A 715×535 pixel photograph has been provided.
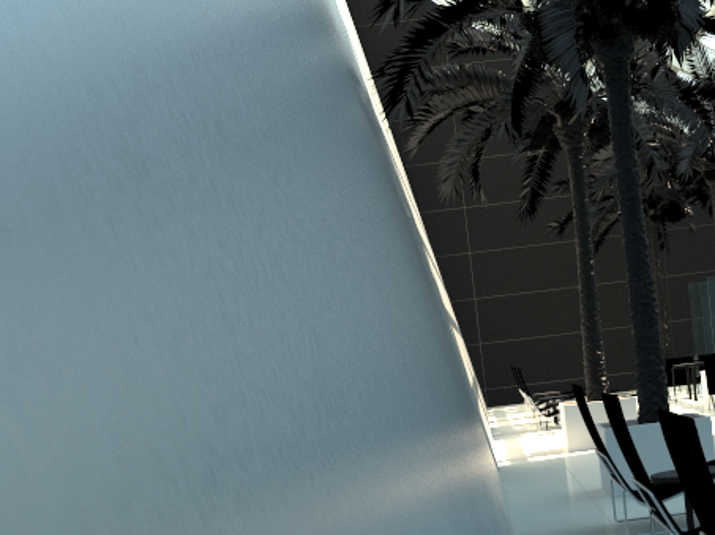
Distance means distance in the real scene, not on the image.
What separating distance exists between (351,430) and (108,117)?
36.5 inches

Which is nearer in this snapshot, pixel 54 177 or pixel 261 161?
pixel 54 177

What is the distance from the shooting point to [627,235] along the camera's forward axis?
1323 cm

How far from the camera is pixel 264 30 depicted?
3.12 metres

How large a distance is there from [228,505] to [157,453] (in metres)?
0.15

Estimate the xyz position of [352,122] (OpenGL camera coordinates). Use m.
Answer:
(-0.01, 0.70, -7.11)

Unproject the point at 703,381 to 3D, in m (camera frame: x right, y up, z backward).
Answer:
(6.70, -2.15, -26.38)

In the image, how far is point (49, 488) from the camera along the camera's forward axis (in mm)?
625

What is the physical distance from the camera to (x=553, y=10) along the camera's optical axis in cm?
1237

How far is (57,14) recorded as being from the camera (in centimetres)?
105

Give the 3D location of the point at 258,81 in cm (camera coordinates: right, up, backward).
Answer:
(-17, 31, -250)

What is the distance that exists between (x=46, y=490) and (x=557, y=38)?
11.7 meters

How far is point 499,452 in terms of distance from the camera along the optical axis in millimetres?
20198

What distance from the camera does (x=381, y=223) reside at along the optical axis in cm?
606

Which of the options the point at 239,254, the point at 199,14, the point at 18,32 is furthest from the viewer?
the point at 199,14

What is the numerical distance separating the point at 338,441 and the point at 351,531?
0.69 ft

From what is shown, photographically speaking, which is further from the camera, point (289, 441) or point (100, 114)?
point (289, 441)

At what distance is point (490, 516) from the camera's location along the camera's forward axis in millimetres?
6737

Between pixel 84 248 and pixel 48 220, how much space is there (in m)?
0.06

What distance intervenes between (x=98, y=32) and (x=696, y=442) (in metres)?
3.87

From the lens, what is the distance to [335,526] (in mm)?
1441

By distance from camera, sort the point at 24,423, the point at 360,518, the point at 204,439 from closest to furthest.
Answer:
1. the point at 24,423
2. the point at 204,439
3. the point at 360,518

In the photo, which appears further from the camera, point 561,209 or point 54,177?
point 561,209
